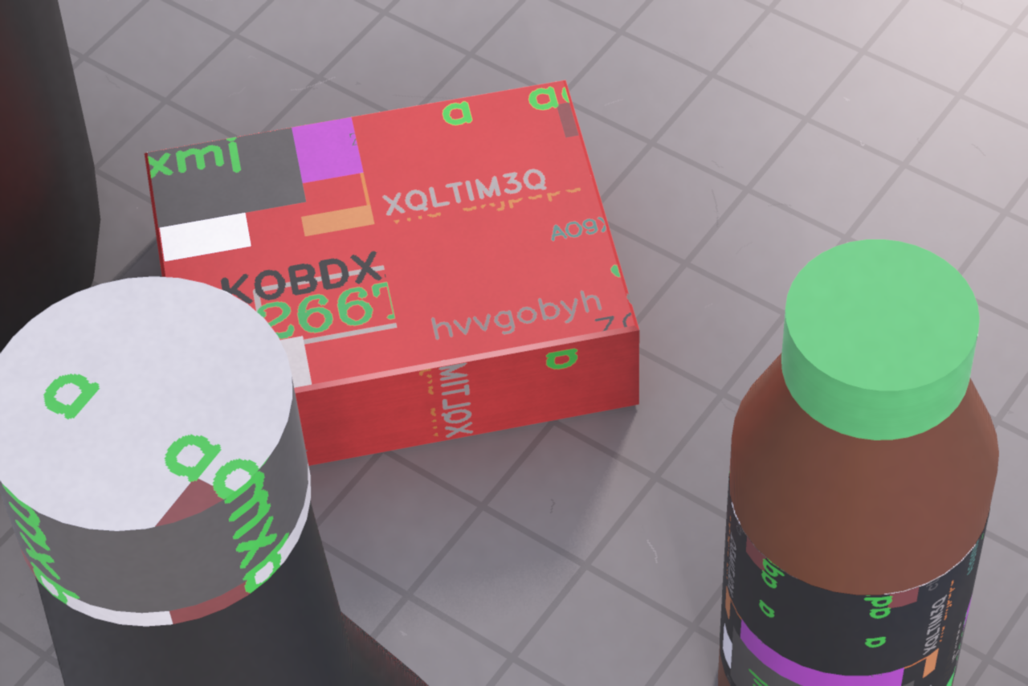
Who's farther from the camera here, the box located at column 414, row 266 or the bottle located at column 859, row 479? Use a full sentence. From the camera's viewpoint, the farther of the box located at column 414, row 266 and the bottle located at column 859, row 479 is the box.
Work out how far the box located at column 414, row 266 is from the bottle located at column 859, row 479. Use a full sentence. The vector from the box located at column 414, row 266 to the bottle located at column 859, row 479 has a length of 14.5 centimeters.
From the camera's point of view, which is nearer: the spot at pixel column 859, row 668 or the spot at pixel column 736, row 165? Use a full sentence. Between the spot at pixel column 859, row 668 and the spot at pixel column 736, row 165, the lens is nearest to the spot at pixel column 859, row 668.
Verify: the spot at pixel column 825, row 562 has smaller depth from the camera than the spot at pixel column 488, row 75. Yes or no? yes
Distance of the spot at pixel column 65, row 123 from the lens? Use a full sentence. Looking through the camera, the spot at pixel column 65, row 123 is about 51.1 centimeters away.
